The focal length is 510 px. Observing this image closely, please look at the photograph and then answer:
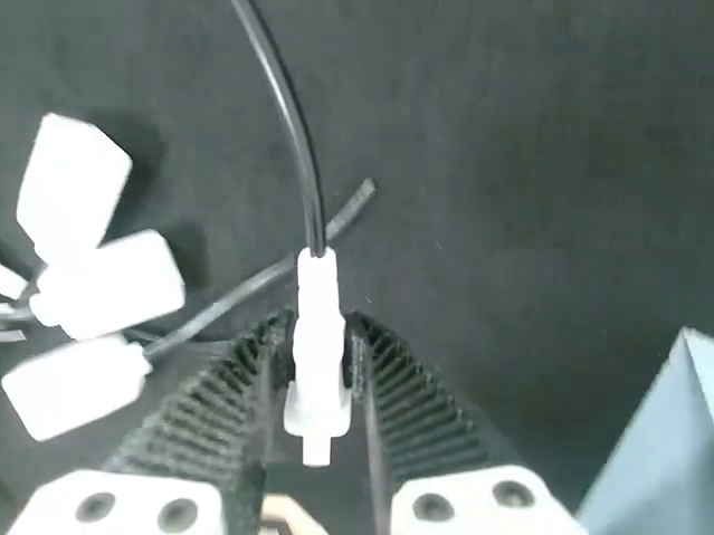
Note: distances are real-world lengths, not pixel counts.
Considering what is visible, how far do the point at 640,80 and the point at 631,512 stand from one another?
211 millimetres

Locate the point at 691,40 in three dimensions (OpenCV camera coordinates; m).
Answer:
(0.141, -0.096, 0.214)

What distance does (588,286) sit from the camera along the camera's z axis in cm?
24.0

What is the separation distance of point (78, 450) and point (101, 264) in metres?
0.10

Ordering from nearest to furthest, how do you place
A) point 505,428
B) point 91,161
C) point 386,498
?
point 386,498, point 91,161, point 505,428

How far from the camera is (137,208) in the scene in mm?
218

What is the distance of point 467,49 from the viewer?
0.688 ft

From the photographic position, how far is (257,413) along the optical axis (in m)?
0.10

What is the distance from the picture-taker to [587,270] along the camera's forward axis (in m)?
0.24

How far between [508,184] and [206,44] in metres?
0.14

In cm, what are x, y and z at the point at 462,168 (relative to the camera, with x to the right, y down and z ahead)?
(4.6, -4.4, 22.2)

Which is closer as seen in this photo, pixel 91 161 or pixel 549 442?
pixel 91 161

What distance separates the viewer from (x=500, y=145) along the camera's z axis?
0.22m

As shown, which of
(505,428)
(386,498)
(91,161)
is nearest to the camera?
(386,498)

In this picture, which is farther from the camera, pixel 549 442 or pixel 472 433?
pixel 549 442

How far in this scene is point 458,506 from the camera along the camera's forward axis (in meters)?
0.07

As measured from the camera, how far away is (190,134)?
0.21 metres

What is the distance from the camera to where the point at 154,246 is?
0.710 ft

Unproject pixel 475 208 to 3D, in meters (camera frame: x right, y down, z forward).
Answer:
(0.053, -0.027, 0.227)

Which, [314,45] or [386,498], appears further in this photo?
[314,45]

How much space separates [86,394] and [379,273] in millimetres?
140

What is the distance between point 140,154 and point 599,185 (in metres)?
0.20

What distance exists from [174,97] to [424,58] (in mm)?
104
